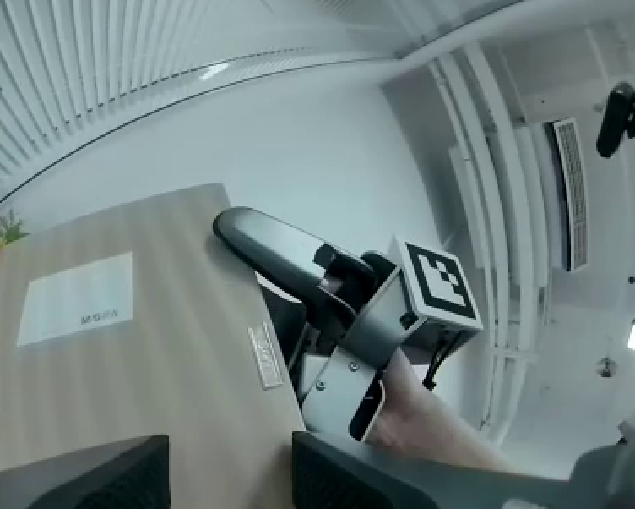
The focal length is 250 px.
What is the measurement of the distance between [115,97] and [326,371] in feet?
1.904

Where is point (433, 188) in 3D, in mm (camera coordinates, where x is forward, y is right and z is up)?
(1811, 802, 461)

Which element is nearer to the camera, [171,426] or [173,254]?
[171,426]

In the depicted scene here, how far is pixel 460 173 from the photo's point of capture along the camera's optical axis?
1.736 metres

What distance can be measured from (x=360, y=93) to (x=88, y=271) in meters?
1.575

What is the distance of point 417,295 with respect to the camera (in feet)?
0.497

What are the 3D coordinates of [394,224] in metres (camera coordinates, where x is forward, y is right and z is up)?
(1.449, 0.417, 0.168)

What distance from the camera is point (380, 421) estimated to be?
0.146 meters

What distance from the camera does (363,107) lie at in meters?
1.368

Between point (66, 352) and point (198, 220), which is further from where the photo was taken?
point (198, 220)

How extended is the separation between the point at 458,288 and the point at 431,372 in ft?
0.206

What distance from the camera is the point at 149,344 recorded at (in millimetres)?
96

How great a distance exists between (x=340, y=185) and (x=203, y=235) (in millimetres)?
1107

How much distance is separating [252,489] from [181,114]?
0.693 metres

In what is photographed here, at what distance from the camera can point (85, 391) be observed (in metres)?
0.075

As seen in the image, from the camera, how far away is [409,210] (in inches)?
61.60

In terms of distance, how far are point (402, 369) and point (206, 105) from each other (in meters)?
0.687

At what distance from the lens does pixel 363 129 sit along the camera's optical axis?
4.408 ft

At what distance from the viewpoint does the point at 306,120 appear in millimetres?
1088

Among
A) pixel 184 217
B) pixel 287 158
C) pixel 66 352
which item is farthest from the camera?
pixel 287 158

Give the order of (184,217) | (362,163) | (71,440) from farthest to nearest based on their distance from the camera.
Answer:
(362,163) > (184,217) > (71,440)

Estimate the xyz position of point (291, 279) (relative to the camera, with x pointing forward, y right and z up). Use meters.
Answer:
(0.151, -0.015, -0.015)

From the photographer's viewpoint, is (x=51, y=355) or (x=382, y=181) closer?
(x=51, y=355)
